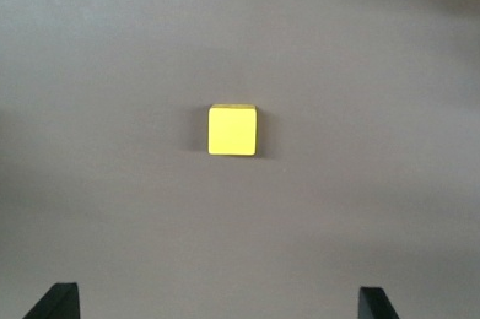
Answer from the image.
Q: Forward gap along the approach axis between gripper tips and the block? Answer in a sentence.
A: Depth-wise, along the approach, the block lies in front of the fingers by 13.3 inches.
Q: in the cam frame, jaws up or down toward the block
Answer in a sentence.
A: In the camera picture, the jaws need to travel toward the block by going up.
